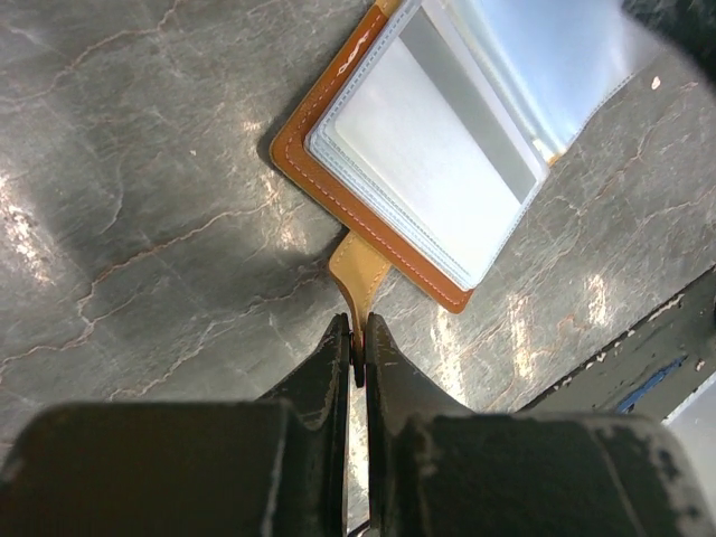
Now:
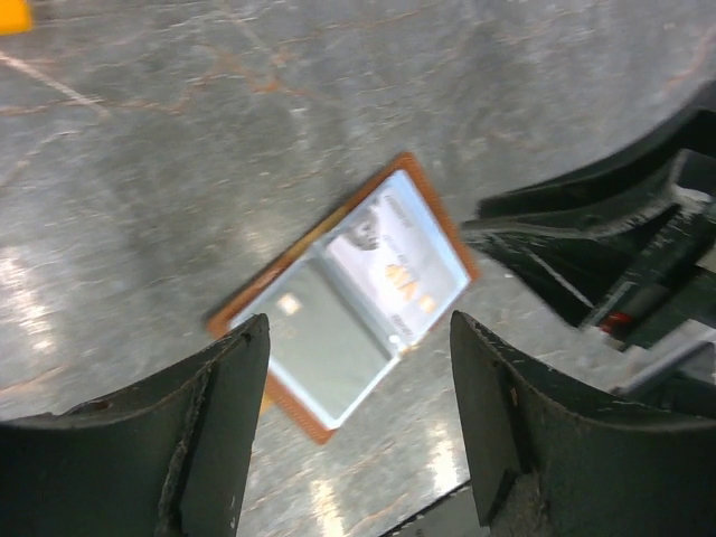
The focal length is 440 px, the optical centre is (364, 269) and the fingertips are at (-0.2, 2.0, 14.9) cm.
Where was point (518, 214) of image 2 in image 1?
out of view
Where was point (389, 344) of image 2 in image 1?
[533, 154]
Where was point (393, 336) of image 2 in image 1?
[536, 140]
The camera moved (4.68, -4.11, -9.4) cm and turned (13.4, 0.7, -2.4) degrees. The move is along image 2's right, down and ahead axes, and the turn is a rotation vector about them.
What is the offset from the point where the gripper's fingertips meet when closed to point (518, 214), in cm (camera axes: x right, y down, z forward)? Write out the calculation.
Match in image 1: out of view, so can't triangulate
Depth ~ 22.3 cm
Right of the camera = (x - centre x) * depth / focal length = (518 - 364) * 22.3 / 440 = 7.8 cm
Down from the camera = (y - centre y) * depth / focal length = (214 - 269) * 22.3 / 440 = -2.8 cm
Offset = (right, down, depth) - fingertips = (7.8, -2.8, 22.3) - (-0.2, 2.0, 14.9) = (8.0, -4.8, 7.4) cm
Would closing now pinch that exact spot? no
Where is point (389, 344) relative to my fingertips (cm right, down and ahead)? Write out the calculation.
Match in image 1: (533, 154)
Lens distortion: small
Without the rotation = (533, 154) rotated by (-13.4, -0.7, 2.4) degrees = (524, 266)
Disparity in x = 524 - 389 = 135 px
Pixels from centre = 524 - 364 = 160 px
Depth = (focal length * move right - pixels from centre * move ahead) / disparity = (440 * 4.68 - 160 * (-9.4)) / 135 = (2059.2 - (-1504)) / 135 = 3563.2 / 135 = 26.4 cm
Right of the camera = (x - centre x) * depth / focal length = (389 - 364) * 26.4 / 440 = 1.5 cm
Down from the camera = (y - centre y) * depth / focal length = (344 - 269) * 26.4 / 440 = 4.5 cm
Offset = (right, down, depth) - fingertips = (1.5, 4.5, 26.4) - (-0.2, 2.0, 14.9) = (1.7, 2.5, 11.5) cm
Would closing now pinch that exact spot? no
